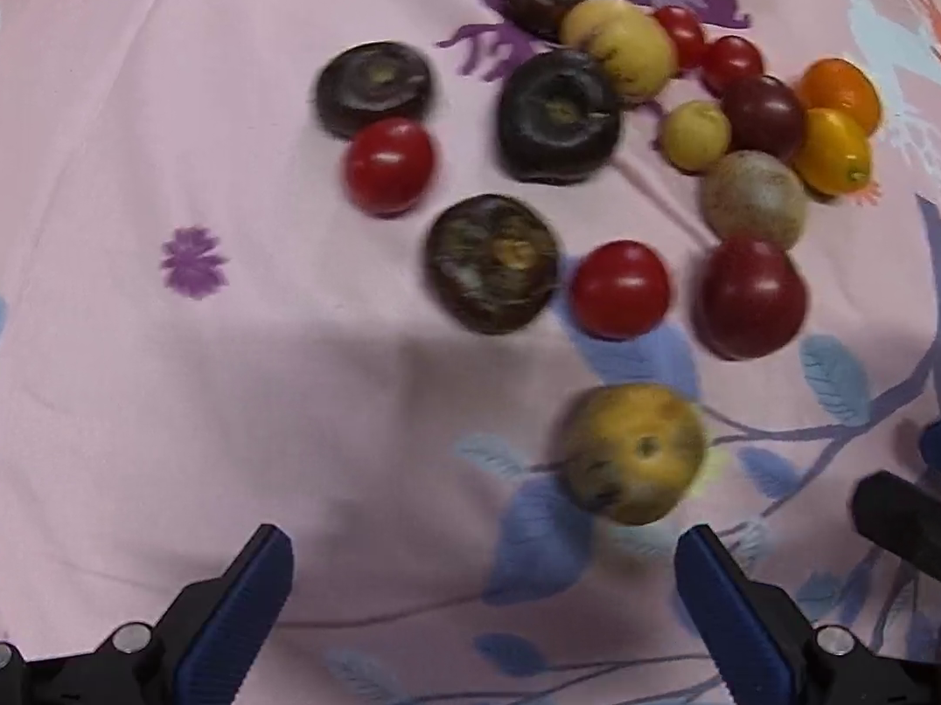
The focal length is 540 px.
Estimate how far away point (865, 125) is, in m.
0.181
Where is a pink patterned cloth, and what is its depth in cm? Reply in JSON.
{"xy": [115, 327], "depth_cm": 15.2}
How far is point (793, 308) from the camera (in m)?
0.149
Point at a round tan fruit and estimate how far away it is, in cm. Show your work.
Position in the image: (630, 440)
Edges: (604, 516), (657, 385)
Size in the image = sqrt((657 - 604)^2 + (516 - 385)^2) = 141 px
Real size: about 3.9 cm
Distance = focal length * real size / size in the image = 540 * 3.9 / 141 = 14.9 cm
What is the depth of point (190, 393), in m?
0.153
